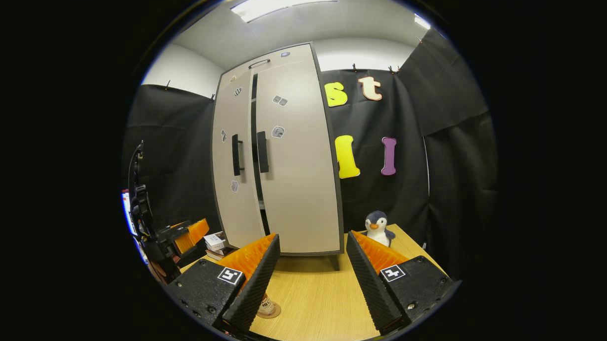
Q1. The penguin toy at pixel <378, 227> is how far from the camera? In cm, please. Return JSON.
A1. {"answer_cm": 48.5}

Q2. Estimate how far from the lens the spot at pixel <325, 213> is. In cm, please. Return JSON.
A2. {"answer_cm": 40.3}

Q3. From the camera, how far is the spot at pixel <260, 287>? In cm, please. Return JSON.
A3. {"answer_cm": 6.7}

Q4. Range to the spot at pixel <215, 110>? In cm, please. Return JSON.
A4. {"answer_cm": 55.0}

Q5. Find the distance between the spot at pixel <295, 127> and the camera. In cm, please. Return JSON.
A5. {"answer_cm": 42.1}

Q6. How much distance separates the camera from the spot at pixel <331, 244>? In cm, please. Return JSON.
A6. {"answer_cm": 39.2}

